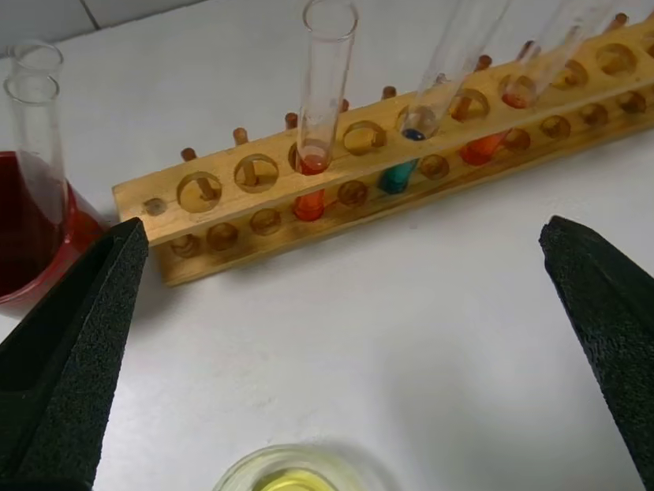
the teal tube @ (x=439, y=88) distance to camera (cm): 24.4
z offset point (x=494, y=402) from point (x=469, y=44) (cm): 9.6
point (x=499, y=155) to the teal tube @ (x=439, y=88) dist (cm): 12.6
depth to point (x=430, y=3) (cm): 41.6
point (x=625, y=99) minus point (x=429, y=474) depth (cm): 7.1
